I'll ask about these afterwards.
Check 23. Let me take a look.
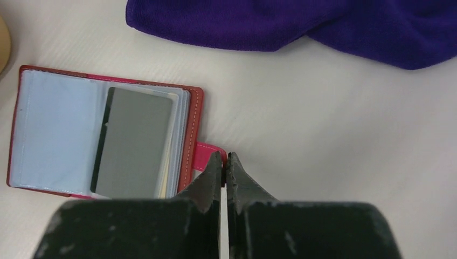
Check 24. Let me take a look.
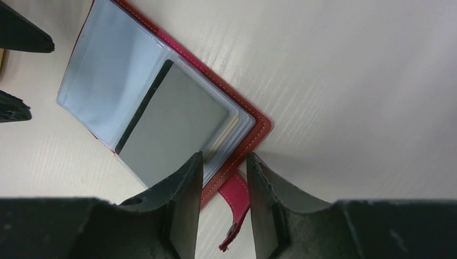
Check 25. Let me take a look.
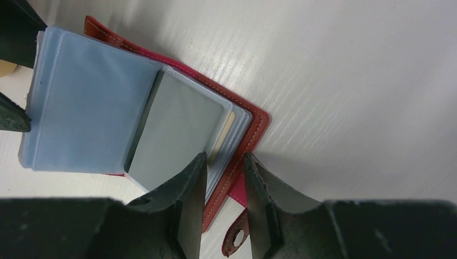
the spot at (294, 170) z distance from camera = 14 cm.
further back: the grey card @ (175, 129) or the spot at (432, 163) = The grey card @ (175, 129).
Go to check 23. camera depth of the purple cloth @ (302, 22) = 16 cm.
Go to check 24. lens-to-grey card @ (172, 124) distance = 16 cm.
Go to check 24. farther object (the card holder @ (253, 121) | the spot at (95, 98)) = The spot at (95, 98).
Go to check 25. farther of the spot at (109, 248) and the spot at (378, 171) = The spot at (378, 171).
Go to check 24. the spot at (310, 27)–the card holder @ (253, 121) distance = 6 cm.
